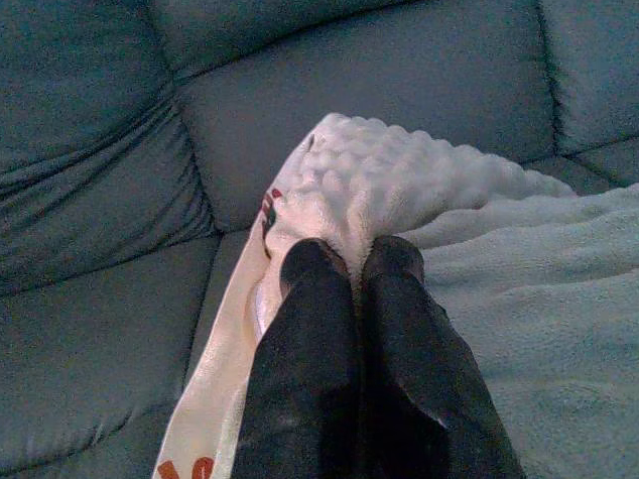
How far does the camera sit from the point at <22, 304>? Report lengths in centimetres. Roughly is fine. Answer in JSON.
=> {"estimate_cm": 58}
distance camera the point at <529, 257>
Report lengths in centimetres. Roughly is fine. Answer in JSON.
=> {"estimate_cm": 11}
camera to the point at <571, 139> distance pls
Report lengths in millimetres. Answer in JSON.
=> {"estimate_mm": 568}
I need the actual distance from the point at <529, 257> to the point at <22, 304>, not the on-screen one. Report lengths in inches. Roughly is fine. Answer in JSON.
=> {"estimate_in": 27}
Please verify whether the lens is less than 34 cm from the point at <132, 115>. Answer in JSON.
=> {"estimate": false}
